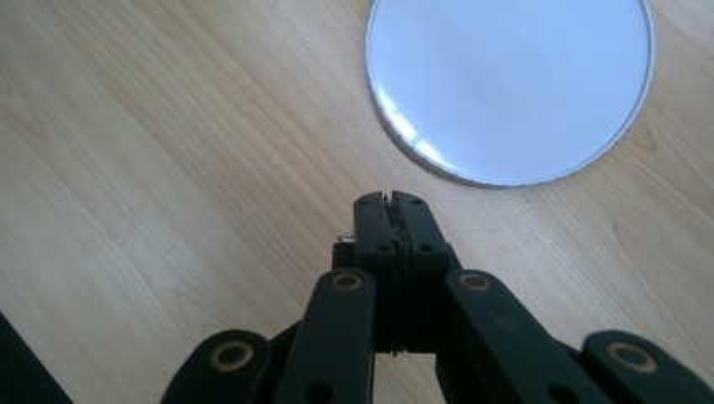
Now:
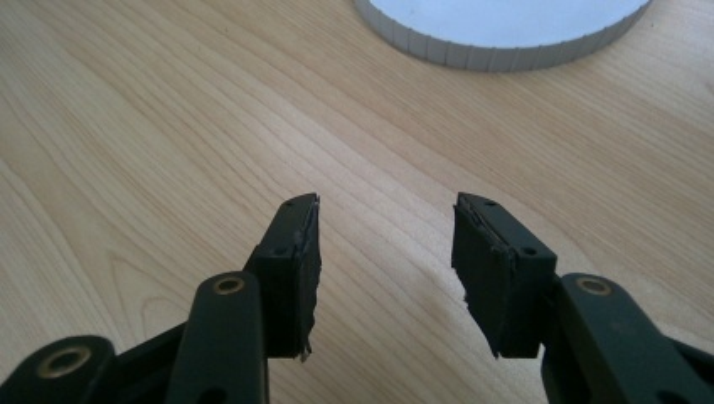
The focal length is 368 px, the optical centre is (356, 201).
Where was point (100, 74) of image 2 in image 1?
[143, 123]
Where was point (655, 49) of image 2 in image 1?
[592, 187]
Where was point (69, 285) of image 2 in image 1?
[148, 307]
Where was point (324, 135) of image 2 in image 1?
[333, 219]
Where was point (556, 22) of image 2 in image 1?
[524, 162]
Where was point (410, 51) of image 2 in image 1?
[409, 153]
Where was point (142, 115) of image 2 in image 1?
[186, 173]
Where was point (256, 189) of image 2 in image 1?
[280, 255]
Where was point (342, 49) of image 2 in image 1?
[354, 139]
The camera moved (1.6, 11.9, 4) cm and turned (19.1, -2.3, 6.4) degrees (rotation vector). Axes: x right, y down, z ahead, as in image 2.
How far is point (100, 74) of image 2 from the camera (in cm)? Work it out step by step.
Same point in image 1: (143, 123)
Lens distortion: small
With the camera's turn undone = (143, 123) rotated by (-19.1, 2.3, -6.4) degrees = (163, 270)
Disparity in y = 270 - 74 = 196 px
Pixels from centre = 270 - 201 = 69 px
Depth = (focal length * move down - pixels from centre * move ahead) / disparity = (368 * 11.9 - 69 * 4) / 196 = (4379.2 - 276) / 196 = 4103.2 / 196 = 20.9 cm
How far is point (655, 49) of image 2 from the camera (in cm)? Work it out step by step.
Same point in image 1: (592, 187)
Lens distortion: small
With the camera's turn undone = (592, 187) rotated by (-19.1, 2.3, -6.4) degrees = (625, 285)
Disparity in y = 285 - 49 = 236 px
Pixels from centre = 285 - 201 = 84 px
Depth = (focal length * move down - pixels from centre * move ahead) / disparity = (368 * 11.9 - 84 * 4) / 236 = (4379.2 - 336) / 236 = 4043.2 / 236 = 17.1 cm
